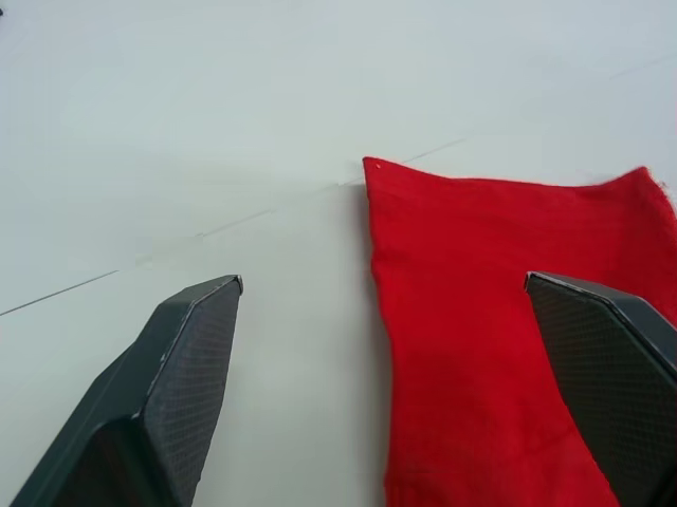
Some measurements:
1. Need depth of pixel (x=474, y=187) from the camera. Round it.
17 cm
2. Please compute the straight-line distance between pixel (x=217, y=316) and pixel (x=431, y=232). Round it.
10 cm
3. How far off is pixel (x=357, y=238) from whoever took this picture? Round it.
16 cm
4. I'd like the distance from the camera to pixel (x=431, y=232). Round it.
15 cm
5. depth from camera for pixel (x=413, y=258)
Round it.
15 cm
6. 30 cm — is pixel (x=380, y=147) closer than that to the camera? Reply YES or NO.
YES
